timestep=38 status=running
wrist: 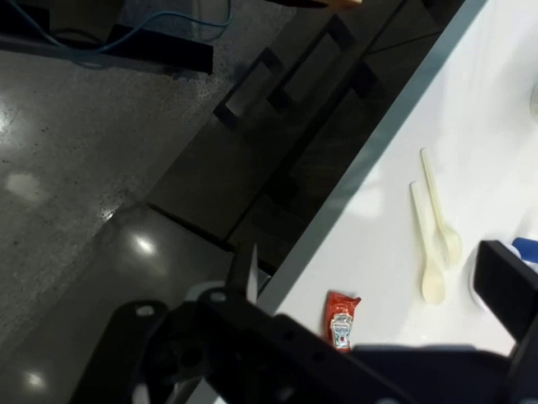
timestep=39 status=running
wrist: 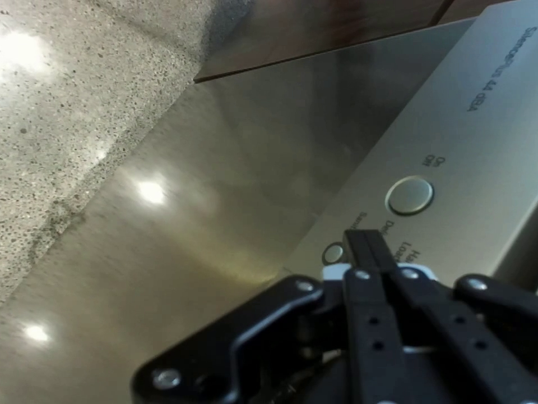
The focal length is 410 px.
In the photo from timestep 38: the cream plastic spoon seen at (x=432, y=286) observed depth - 46.3 cm
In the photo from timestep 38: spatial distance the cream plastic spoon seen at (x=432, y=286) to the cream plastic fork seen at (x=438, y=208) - 9.0 cm
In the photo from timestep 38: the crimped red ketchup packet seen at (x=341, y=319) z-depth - 40.2 cm
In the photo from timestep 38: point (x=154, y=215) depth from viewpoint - 91.5 cm
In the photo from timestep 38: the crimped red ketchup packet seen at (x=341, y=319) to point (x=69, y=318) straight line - 76.6 cm
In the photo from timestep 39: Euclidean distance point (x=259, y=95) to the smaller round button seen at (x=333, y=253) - 31.3 cm
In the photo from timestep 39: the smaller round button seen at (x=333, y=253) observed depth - 19.4 cm
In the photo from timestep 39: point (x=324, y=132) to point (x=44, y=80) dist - 65.2 cm
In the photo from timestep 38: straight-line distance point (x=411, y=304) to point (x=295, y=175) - 20.2 cm
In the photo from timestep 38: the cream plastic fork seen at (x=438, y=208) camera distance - 45.5 cm
